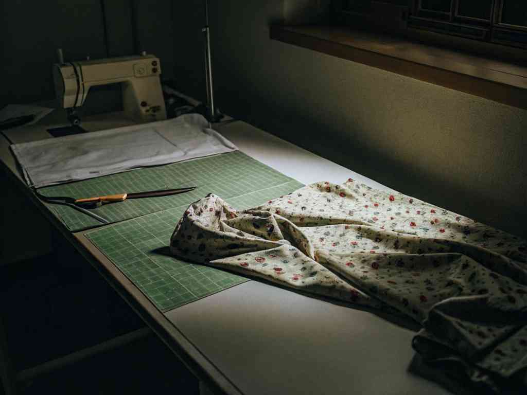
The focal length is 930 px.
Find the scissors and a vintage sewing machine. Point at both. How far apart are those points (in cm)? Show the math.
Scissors: at (106, 199), depth ≈ 232.4 cm
Vintage sewing machine: at (112, 72), depth ≈ 278.5 cm
Gap across the image ≈ 38.4 cm
Depth gap = 278.5 - 232.4 = 46.1 cm
Distance = √(gap across the image² + depth gap²) = √(38.4² + 46.1²) = 60.0 cm
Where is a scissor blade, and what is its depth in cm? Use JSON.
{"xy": [159, 193], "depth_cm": 236.3}
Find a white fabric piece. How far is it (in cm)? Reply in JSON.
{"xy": [118, 150], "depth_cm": 262.7}
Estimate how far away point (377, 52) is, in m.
2.414
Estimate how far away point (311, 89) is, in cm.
271.0
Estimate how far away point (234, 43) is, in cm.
301.1
